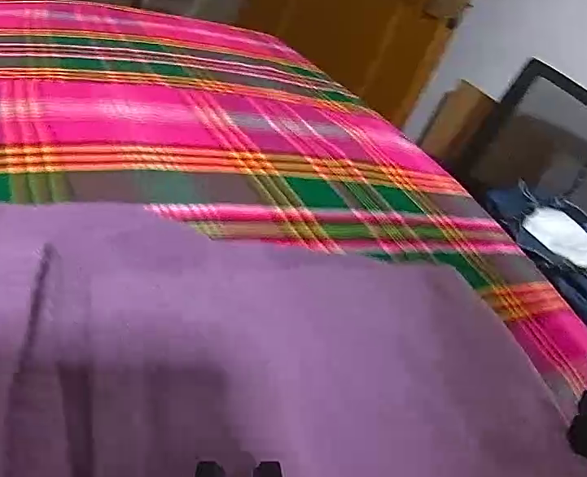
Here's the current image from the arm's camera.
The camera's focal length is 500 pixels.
[INFO] closest between the spot at pixel (441, 72) and the spot at pixel (28, 411): The spot at pixel (28, 411)
[INFO] camera range to the spot at pixel (197, 372): 14.3 centimeters
[INFO] the spot at pixel (373, 142) distance from viewpoint: 44.9 centimeters
[INFO] greater camera distance (the spot at pixel (299, 167), the spot at pixel (431, 103)): The spot at pixel (431, 103)
[INFO] viewer distance to the spot at pixel (317, 65): 126.3 centimeters
[INFO] range the spot at pixel (197, 372) to the spot at pixel (299, 167): 22.4 centimeters
[INFO] real distance the spot at pixel (28, 411) to the spot at pixel (431, 103): 128.5 centimeters
